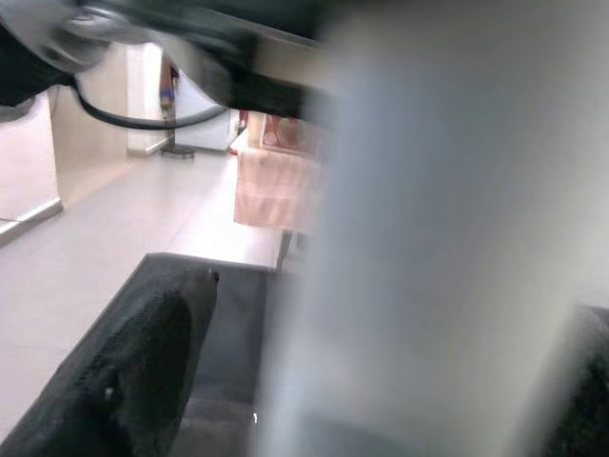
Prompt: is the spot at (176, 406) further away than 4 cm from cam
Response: yes

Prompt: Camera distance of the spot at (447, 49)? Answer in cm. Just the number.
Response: 5.2

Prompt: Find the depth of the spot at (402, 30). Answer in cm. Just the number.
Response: 5.5

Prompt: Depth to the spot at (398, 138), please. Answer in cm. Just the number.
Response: 5.4

